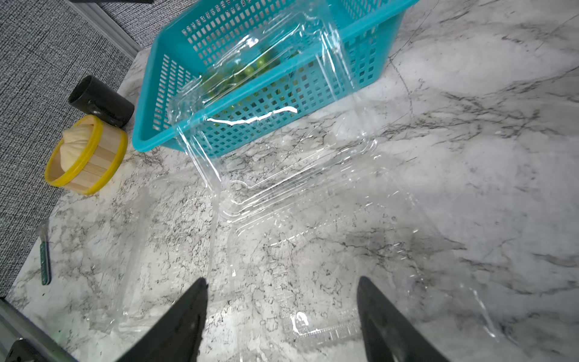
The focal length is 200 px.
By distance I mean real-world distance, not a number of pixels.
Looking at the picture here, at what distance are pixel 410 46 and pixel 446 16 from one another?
5.5 centimetres

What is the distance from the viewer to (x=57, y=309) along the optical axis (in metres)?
0.361

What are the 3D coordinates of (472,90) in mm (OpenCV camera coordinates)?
(207, -86, 219)

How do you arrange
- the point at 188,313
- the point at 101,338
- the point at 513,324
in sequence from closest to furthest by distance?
the point at 188,313 < the point at 513,324 < the point at 101,338

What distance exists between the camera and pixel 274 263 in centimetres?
23.8

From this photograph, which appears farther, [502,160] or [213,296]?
[213,296]

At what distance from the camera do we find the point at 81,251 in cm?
40.3

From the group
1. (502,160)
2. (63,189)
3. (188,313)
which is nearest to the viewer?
(188,313)

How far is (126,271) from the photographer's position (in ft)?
1.086

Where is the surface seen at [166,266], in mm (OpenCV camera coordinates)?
(-171, 127, 301)

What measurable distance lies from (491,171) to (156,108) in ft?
1.307

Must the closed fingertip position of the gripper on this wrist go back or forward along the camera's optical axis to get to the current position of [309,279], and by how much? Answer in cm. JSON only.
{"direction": "forward", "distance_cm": 12.0}

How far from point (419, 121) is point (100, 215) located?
0.589 metres

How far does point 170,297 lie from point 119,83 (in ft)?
2.339

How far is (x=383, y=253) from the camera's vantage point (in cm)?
19.7

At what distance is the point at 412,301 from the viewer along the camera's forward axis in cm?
17.6

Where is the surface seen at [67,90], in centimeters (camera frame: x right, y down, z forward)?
(-61.2, -22.5, 57.9)

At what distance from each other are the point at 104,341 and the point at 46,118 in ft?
1.928

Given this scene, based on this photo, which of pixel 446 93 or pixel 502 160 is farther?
pixel 446 93

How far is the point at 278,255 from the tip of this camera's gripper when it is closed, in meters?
0.149

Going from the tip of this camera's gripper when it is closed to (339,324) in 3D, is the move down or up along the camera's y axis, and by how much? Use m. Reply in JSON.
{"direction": "down", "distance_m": 0.080}

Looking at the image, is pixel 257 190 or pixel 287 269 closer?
pixel 287 269

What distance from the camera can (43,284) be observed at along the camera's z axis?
40.2 centimetres

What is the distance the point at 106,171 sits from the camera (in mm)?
453

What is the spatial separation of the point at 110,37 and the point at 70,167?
18.55 inches

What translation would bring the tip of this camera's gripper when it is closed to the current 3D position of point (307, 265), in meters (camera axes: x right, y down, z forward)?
(0.027, 0.041, 0.127)

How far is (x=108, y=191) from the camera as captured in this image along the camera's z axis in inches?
17.80
